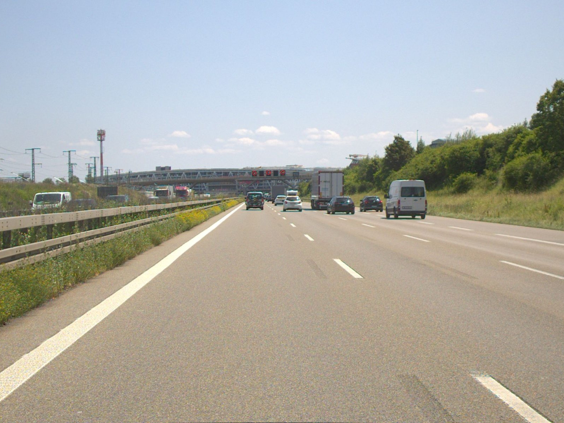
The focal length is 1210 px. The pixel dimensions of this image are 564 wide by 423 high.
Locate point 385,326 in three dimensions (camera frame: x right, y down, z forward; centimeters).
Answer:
(119, 132, 1392)

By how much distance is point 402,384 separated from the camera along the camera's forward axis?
976 centimetres

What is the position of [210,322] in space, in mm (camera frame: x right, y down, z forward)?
(-839, 1301, 14212)

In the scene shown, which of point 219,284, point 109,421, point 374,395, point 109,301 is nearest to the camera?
point 109,421

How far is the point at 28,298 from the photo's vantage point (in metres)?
14.2

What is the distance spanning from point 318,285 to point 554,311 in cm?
507

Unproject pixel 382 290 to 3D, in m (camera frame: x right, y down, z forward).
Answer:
(1.59, 1.24, 19.11)

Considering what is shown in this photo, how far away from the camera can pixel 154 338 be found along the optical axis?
12.8 m

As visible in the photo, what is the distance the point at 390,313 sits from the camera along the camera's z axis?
15469 mm

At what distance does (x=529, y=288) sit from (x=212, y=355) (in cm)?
943

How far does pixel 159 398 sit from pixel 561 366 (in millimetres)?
3811

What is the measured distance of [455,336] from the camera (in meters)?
13.0

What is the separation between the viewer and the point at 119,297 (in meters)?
17.5

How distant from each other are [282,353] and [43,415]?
3.77m

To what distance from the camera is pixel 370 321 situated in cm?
1452

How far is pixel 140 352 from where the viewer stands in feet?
38.2

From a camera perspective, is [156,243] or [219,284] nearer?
[219,284]

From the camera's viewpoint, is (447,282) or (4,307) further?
(447,282)

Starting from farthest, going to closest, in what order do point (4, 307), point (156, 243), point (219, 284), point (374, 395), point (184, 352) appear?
point (156, 243) → point (219, 284) → point (4, 307) → point (184, 352) → point (374, 395)

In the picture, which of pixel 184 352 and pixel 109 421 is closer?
pixel 109 421

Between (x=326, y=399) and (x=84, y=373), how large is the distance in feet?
7.87

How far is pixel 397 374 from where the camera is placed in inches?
403

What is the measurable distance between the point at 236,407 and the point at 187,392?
76cm
